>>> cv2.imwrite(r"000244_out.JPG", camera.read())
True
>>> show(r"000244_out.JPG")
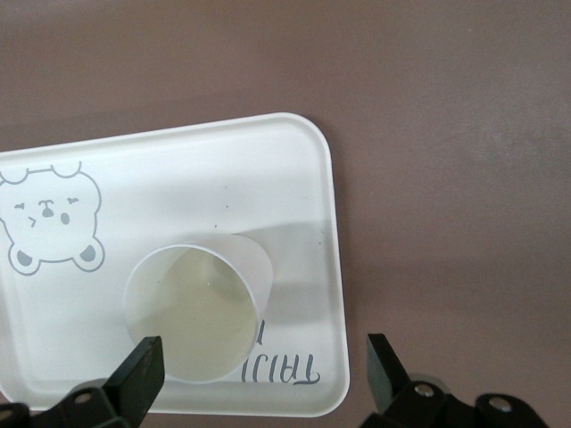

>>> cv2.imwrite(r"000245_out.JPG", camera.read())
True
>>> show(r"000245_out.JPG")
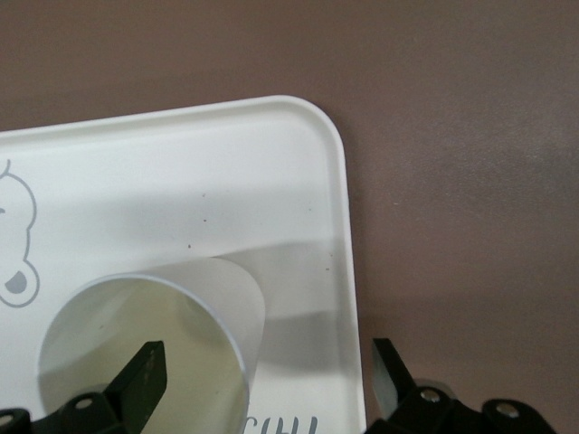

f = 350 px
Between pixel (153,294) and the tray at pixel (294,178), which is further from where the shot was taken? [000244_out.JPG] The tray at pixel (294,178)
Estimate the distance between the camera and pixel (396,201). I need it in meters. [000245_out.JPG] 0.19 m
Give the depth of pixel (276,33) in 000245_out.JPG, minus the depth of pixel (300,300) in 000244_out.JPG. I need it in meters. -0.07 m
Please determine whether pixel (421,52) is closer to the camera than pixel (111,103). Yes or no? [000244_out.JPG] Yes
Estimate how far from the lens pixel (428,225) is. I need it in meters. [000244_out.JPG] 0.23 m
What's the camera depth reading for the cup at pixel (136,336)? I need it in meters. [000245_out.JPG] 0.17 m
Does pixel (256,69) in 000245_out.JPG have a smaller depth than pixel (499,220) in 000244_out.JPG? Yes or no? Yes
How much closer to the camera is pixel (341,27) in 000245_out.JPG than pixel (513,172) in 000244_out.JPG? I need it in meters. 0.04 m
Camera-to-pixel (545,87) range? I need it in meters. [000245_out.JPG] 0.17 m
